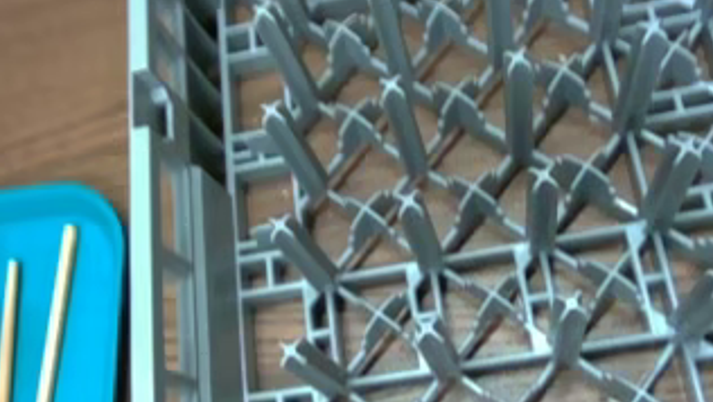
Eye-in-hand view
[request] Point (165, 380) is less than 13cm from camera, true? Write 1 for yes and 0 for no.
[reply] 0
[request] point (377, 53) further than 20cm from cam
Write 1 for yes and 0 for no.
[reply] 1
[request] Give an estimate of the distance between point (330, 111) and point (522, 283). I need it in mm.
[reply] about 138mm
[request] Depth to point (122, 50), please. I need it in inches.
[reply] about 18.7in
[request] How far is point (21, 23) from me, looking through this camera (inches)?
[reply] about 19.9in
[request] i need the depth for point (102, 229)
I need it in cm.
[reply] about 42.2cm
